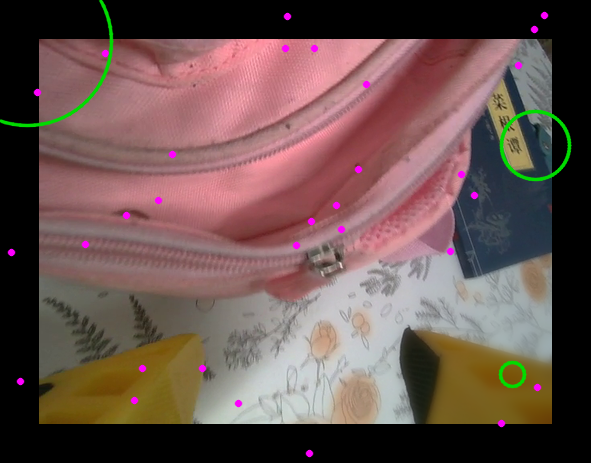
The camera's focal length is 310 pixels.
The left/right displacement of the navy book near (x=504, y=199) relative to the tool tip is 6.8 inches right.
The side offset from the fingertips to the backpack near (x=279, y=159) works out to 0.3 inches left.
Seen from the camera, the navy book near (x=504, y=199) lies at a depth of 10.4 inches.
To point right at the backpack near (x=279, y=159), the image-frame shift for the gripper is up.
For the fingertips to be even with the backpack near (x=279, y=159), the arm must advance 1.3 inches.
